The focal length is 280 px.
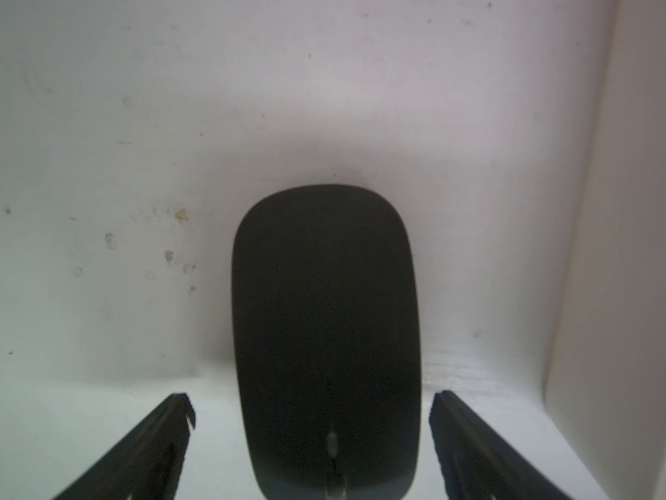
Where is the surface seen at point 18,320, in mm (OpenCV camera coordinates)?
(-120, 25, 98)

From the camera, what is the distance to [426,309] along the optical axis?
0.10 metres

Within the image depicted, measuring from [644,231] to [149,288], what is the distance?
0.498 ft

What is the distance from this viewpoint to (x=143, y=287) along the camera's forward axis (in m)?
0.10

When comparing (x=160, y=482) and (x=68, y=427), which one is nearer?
(x=160, y=482)

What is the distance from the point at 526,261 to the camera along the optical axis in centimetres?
10.2

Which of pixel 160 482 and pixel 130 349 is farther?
pixel 130 349

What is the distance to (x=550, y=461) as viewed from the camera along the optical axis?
11.8 centimetres

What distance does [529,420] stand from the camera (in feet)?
0.38

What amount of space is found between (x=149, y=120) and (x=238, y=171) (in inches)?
1.30

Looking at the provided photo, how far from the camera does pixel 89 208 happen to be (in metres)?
0.09

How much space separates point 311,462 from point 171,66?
125 millimetres

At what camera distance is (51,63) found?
0.08 meters

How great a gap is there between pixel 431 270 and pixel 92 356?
0.13 metres

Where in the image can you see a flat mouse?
(324, 303)

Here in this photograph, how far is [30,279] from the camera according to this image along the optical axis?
3.76 inches

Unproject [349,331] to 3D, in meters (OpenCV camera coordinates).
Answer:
(0.004, 0.022, 0.083)
